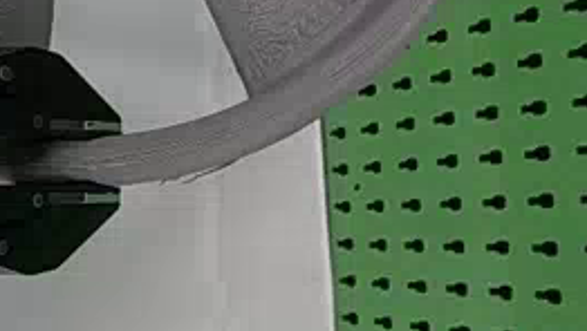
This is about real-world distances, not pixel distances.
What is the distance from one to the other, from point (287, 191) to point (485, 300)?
0.262m

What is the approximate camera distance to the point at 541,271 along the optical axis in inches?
19.69

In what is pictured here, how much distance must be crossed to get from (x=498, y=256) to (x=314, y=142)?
27.1cm

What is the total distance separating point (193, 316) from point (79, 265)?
0.131 meters

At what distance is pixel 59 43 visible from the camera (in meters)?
0.397

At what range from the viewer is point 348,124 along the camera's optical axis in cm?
64.5

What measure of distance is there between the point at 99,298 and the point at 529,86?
1.529 feet

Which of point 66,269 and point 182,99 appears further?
point 182,99

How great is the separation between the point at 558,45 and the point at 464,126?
0.418 ft

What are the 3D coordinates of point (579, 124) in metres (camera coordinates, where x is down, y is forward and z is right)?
(-0.042, 0.476, 0.290)

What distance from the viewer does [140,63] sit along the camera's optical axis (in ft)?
1.478

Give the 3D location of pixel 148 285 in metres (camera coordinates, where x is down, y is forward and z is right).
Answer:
(0.107, 0.440, -0.129)

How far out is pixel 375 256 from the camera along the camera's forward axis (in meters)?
0.623

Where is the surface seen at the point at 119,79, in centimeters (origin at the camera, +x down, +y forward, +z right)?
(-7.6, 43.3, -15.3)

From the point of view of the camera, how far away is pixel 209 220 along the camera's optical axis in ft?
1.644

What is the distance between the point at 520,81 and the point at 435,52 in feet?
0.348

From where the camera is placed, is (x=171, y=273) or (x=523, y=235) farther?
(x=523, y=235)

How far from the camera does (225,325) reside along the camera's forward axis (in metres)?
0.508

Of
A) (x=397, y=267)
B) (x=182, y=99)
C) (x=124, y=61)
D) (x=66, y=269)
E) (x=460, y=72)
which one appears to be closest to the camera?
(x=66, y=269)

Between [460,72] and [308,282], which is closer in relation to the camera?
[460,72]

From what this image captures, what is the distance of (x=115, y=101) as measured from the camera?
428 mm

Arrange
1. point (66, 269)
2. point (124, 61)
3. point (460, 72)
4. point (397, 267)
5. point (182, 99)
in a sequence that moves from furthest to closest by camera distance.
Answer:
point (397, 267), point (460, 72), point (182, 99), point (124, 61), point (66, 269)

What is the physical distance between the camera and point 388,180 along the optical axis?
0.610m
